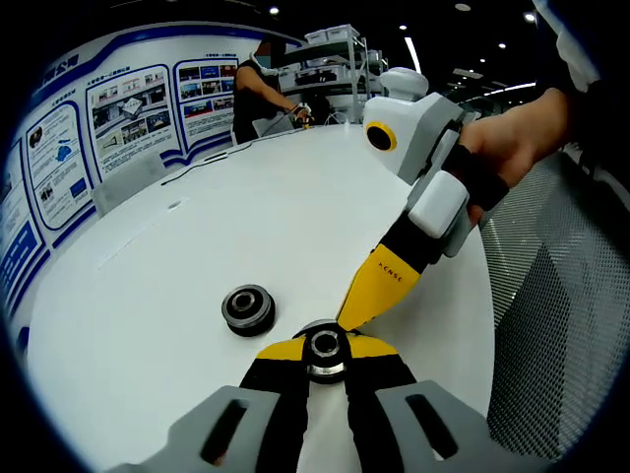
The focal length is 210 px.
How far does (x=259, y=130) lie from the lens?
133.3 cm

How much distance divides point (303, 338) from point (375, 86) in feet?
11.972

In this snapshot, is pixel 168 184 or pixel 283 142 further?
pixel 283 142

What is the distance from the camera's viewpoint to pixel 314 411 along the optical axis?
0.096 m

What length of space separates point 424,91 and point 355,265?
17.1 centimetres

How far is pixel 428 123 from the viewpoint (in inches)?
4.15

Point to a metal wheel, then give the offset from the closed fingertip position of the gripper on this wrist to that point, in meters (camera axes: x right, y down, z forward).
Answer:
(325, 353), offset (-0.001, 0.007, -0.005)

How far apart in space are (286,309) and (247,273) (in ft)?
0.217

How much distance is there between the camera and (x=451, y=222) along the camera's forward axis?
87mm

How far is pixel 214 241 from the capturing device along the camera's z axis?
0.846ft

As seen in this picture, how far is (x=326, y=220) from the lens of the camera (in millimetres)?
275

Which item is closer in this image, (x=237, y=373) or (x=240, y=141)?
(x=237, y=373)

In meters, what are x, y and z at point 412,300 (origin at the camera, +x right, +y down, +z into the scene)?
(0.077, 0.049, 0.159)

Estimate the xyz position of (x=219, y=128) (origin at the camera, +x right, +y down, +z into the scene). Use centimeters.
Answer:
(-122.0, -134.3, 199.8)

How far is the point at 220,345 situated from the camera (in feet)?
0.448

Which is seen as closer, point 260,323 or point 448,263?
point 260,323

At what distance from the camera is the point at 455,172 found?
0.096 meters

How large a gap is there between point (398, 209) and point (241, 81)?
56.20 inches
